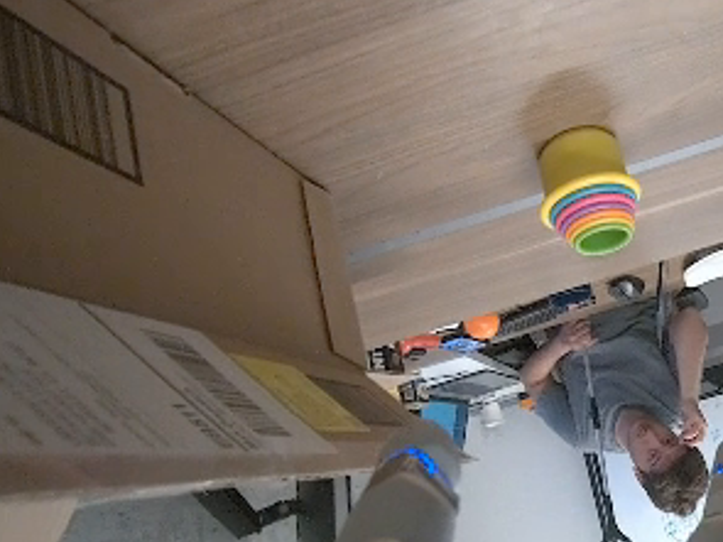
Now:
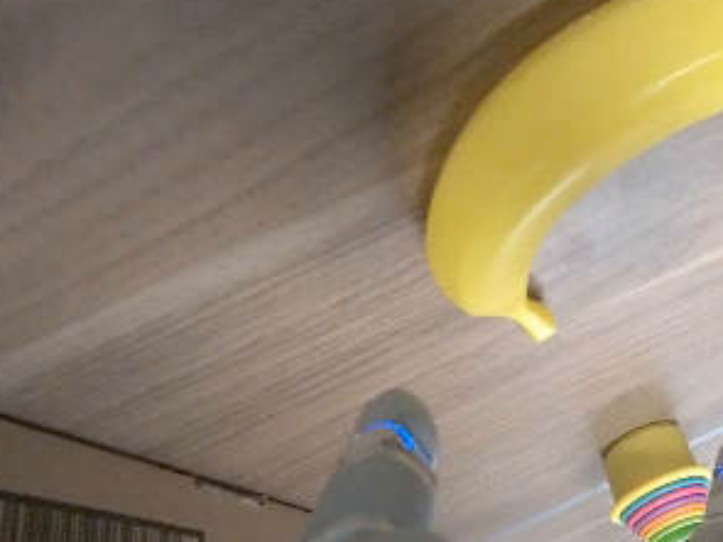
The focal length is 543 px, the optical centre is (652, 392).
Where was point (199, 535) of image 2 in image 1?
[123, 90]
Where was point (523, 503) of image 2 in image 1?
[458, 194]
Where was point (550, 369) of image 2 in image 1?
[481, 9]
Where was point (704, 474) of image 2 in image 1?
[631, 187]
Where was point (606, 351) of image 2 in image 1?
[542, 3]
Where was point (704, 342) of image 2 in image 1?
[645, 26]
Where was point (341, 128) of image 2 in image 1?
out of view
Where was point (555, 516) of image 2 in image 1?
[491, 222]
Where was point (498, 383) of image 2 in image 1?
[429, 11]
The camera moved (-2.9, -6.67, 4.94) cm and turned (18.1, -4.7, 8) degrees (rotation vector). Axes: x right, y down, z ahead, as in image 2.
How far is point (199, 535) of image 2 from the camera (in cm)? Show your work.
Match in image 1: (123, 90)
Lens distortion: small, but non-square pixels can throw off triangulation
Estimated depth ≈ 24.4 cm
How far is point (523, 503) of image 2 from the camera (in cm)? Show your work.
Match in image 1: (458, 194)
Lens distortion: small, but non-square pixels can throw off triangulation
Estimated depth ≈ 45.5 cm
